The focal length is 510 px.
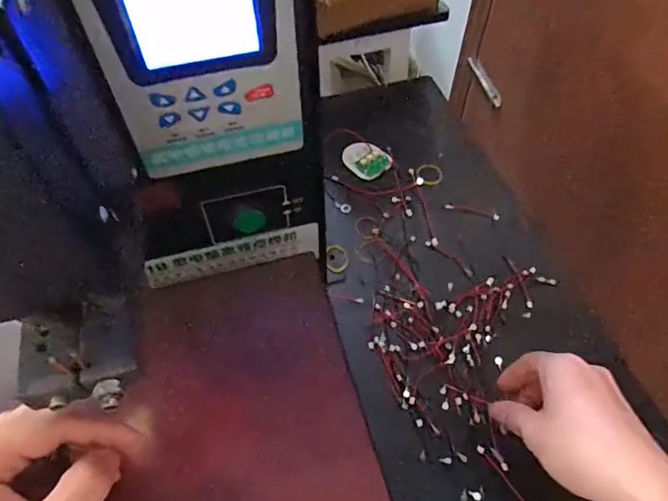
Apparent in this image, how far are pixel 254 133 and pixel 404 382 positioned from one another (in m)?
0.259

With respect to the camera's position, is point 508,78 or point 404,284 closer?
point 404,284

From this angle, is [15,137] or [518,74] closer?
[15,137]

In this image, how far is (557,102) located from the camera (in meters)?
0.911

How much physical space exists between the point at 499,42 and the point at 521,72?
86 millimetres

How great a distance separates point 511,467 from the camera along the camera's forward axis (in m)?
0.414

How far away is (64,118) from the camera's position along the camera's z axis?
0.857 feet

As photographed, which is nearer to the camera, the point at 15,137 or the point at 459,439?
the point at 15,137

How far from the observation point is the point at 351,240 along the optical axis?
1.813 ft

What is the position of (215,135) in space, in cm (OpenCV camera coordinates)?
(-7.7, -7.5, 32.8)

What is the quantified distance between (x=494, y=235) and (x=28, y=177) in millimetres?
444

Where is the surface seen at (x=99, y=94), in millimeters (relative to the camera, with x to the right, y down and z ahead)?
(-130, -86, 280)

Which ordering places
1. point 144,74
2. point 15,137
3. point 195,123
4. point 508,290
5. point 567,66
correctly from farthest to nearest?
1. point 567,66
2. point 508,290
3. point 195,123
4. point 144,74
5. point 15,137

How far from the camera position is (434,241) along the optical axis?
21.69 inches

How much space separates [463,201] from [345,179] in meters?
0.140

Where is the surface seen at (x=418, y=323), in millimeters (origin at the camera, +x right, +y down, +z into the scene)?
(82, 71, 491)

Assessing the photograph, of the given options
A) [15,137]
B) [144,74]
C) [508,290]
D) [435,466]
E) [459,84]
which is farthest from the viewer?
[459,84]

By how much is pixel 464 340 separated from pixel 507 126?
65.4 cm

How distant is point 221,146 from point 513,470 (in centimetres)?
34.1

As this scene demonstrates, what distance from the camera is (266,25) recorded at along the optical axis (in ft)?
0.920

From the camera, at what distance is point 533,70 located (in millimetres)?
943

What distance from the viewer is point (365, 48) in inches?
29.06

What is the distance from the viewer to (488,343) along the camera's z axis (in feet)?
1.560
